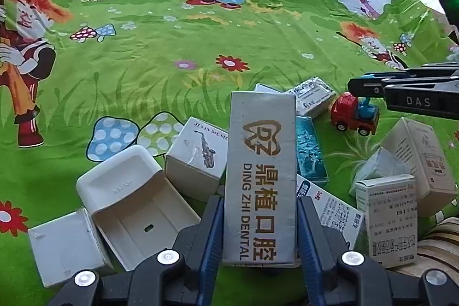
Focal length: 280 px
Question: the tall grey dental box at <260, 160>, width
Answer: Looks like 1.1 in.

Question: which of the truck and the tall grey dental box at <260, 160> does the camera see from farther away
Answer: The truck.

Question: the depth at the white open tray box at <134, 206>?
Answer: Maybe 7.2 in.

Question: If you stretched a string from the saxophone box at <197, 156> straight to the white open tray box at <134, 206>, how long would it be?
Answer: Approximately 2.3 in.

